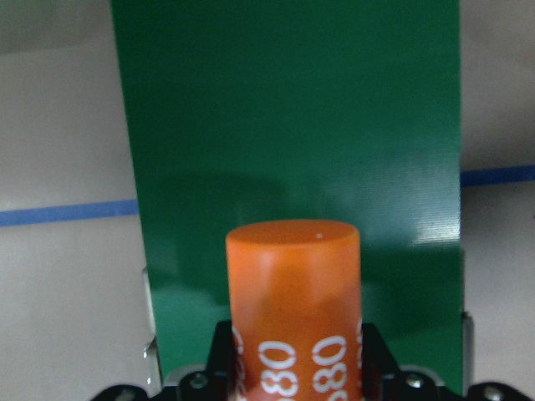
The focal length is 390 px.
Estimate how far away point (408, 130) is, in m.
0.17
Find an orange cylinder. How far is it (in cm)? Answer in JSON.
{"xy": [294, 269], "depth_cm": 12.6}
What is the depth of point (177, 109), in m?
0.17
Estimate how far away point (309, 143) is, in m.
0.17
